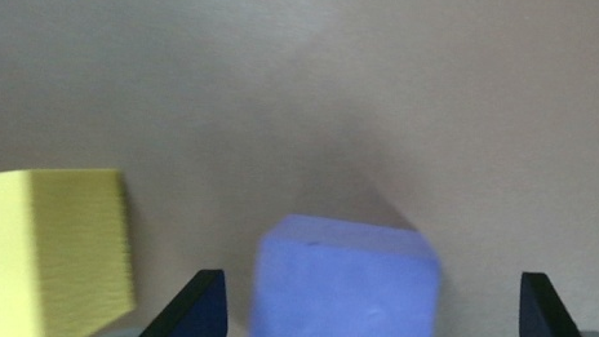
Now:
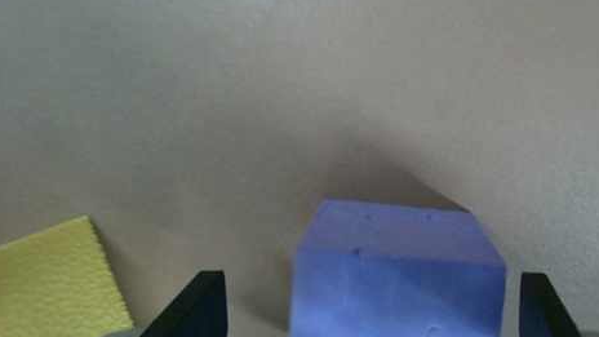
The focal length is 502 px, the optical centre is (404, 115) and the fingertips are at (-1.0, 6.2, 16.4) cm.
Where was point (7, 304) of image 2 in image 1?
[38, 222]
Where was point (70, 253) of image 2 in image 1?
[96, 197]
